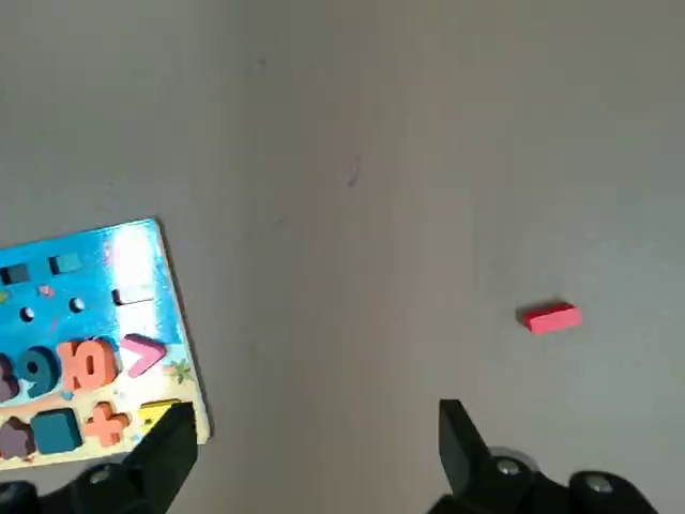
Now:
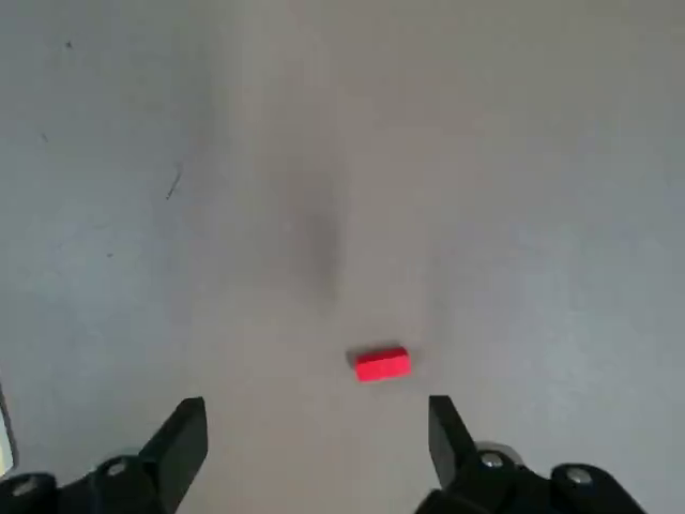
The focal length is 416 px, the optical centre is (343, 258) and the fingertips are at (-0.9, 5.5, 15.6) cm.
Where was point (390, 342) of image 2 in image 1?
[556, 300]
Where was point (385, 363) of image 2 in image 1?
[555, 316]
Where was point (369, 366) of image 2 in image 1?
[540, 320]
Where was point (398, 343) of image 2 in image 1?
[564, 300]
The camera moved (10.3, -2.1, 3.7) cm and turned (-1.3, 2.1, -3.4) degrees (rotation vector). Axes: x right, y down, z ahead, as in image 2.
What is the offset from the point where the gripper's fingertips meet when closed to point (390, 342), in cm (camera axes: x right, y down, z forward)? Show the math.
Same point in image 1: (556, 300)
Lens distortion: small
Corrected for the turn = (556, 300) rotated by (1.3, -2.1, 3.4) degrees = (534, 302)
Shift in x = 534 - 390 = 144 px
Pixels from centre = 534 - 343 = 191 px
Depth = (focal length * move right - pixels from centre * move ahead) / shift = (416 * 10.3 - 191 * 3.7) / 144 = (4284.8 - 706.7) / 144 = 3578.1 / 144 = 24.8 cm
Right of the camera = (x - centre x) * depth / focal length = (390 - 343) * 24.8 / 416 = 2.8 cm
Down from the camera = (y - centre y) * depth / focal length = (342 - 258) * 24.8 / 416 = 5.0 cm
From the fingertips = (right, down, depth) - fingertips = (2.8, 5.0, 24.8) - (-0.9, 5.5, 15.6) = (3.7, -0.5, 9.2) cm
Between the fingers? no
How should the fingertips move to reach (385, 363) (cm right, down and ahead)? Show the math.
Same point in image 1: (555, 316)
Lens distortion: small
Corrected for the turn = (555, 316) rotated by (1.3, -2.1, 3.4) degrees = (532, 317)
Shift in x = 532 - 385 = 147 px
Pixels from centre = 532 - 343 = 189 px
Depth = (focal length * move right - pixels from centre * move ahead) / shift = (416 * 10.3 - 189 * 3.7) / 147 = (4284.8 - 699.3) / 147 = 3585.5 / 147 = 24.4 cm
Right of the camera = (x - centre x) * depth / focal length = (385 - 343) * 24.4 / 416 = 2.5 cm
Down from the camera = (y - centre y) * depth / focal length = (363 - 258) * 24.4 / 416 = 6.2 cm
From the fingertips = (right, down, depth) - fingertips = (2.5, 6.2, 24.4) - (-0.9, 5.5, 15.6) = (3.4, 0.7, 8.8) cm
Between the fingers? no
